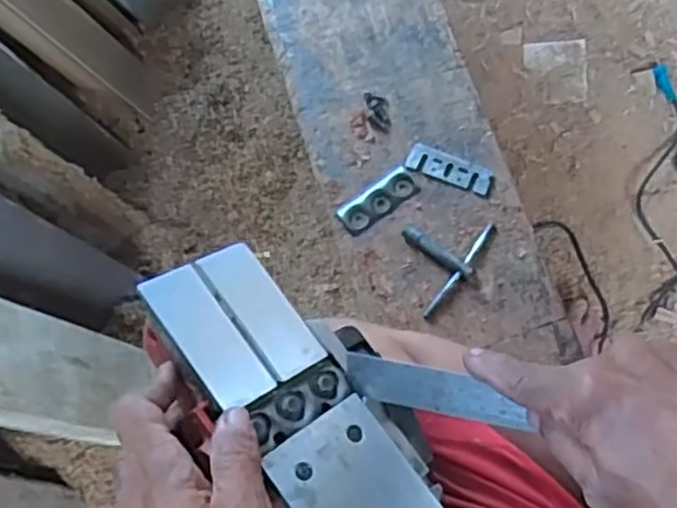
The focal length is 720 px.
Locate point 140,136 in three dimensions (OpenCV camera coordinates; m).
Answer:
(-0.328, -0.197, 1.258)

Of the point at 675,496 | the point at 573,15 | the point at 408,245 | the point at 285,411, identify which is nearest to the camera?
the point at 675,496

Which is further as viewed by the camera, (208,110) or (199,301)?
(208,110)

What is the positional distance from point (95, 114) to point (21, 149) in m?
0.256

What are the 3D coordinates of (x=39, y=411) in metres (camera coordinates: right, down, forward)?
(-0.327, 0.175, 0.821)

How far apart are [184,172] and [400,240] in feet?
2.117

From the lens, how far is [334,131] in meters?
0.705

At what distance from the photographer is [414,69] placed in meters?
0.716

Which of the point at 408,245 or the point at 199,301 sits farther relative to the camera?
the point at 408,245

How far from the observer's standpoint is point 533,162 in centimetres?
133.4

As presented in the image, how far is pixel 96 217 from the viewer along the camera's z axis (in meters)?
1.068

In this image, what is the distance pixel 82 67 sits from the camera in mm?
1175

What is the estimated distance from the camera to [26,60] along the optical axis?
1.094 metres

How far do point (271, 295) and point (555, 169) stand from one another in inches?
39.39

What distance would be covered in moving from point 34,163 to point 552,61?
93.8 cm

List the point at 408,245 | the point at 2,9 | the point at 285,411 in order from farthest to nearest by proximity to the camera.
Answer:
1. the point at 2,9
2. the point at 408,245
3. the point at 285,411

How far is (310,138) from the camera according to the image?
2.338 ft

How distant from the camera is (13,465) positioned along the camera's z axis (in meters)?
0.849

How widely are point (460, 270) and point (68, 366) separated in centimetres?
49.4

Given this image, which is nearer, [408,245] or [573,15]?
[408,245]

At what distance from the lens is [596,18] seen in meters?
1.363

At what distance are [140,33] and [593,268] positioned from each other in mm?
907

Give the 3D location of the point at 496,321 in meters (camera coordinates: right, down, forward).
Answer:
(0.143, 0.060, 0.628)
